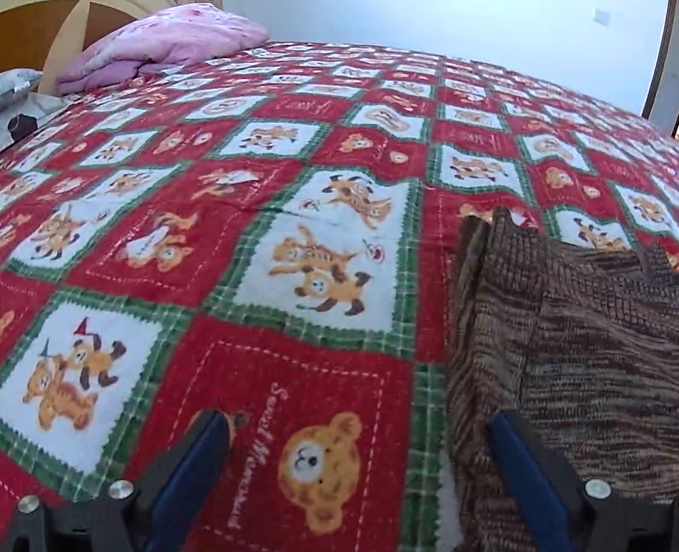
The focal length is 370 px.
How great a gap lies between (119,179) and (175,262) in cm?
15.3

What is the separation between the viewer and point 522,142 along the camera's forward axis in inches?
14.18

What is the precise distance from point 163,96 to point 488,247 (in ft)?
1.851

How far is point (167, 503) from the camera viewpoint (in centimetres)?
6.3

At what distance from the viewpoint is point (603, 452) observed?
98mm

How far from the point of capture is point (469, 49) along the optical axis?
156.0 centimetres

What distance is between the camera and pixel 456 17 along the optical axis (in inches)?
57.60

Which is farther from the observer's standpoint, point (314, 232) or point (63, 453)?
point (314, 232)

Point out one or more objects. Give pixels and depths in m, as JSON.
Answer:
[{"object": "brown knitted garment", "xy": [636, 361], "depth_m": 0.121}, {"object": "red patterned bedspread", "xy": [278, 194], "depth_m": 0.235}, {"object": "pink pillow", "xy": [164, 41], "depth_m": 0.764}]

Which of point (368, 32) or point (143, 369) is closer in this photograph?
point (143, 369)

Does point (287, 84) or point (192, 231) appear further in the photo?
point (287, 84)

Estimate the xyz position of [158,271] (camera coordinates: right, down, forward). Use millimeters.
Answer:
(-95, -4, 175)

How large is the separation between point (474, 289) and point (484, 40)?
196.9 cm

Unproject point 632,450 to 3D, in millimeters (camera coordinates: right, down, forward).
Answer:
(113, 64, 95)

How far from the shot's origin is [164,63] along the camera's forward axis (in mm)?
762

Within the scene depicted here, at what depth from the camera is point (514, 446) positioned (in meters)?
0.084

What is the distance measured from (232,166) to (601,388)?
0.282m

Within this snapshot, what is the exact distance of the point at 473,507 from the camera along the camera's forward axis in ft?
0.302
